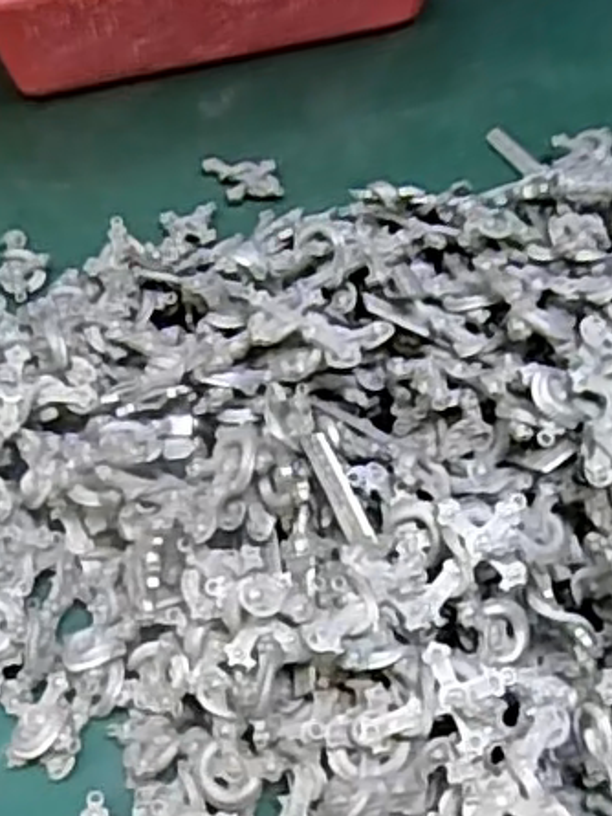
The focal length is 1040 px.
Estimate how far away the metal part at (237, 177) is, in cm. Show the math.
Opposite edges: (203, 173), (279, 176)
True span ≈ 4.0 cm
Apparent span = sqrt((279 - 203)^2 + (176 - 173)^2) = 76 px
Distance = focal length * true span / apparent span = 1040 * 4.0 / 76 = 54.7 cm
